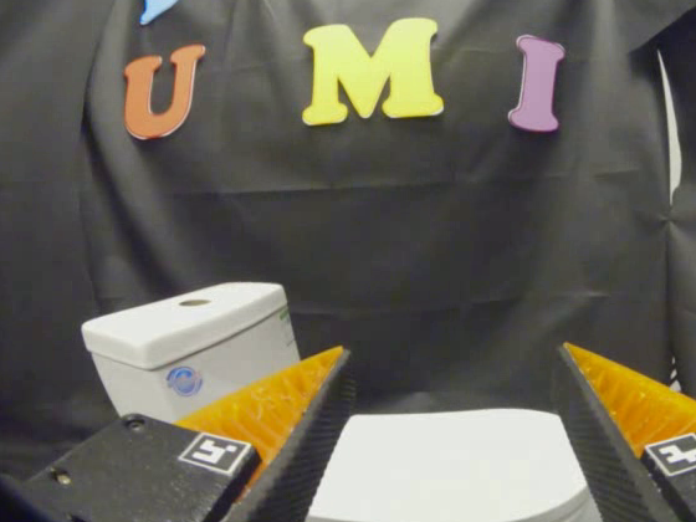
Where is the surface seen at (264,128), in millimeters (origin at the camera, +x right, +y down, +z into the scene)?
(-268, -430, 1115)

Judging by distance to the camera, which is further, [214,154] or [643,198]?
[214,154]

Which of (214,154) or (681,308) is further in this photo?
(214,154)

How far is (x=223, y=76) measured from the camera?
3.647ft

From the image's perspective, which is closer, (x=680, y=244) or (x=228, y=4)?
(x=680, y=244)

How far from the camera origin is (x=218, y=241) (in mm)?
1227

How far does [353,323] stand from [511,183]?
682mm

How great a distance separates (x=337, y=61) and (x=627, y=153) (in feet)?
2.949

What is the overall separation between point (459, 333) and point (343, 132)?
773 millimetres

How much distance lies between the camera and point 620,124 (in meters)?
0.864

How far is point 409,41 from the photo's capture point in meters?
0.970

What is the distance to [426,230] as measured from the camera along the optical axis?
111.9 cm

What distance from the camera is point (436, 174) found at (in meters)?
1.058

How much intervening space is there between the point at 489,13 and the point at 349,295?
107.2cm

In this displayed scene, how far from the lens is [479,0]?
89.2cm

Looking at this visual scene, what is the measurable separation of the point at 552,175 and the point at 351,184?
1.911 feet

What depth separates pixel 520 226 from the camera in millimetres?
1080

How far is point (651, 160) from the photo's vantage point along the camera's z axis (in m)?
0.837

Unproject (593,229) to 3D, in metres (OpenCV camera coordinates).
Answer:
(0.704, -0.088, 1.001)

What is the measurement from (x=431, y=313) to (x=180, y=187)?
35.96 inches

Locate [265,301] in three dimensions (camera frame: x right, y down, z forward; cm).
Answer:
(-14.2, 8.0, 66.4)
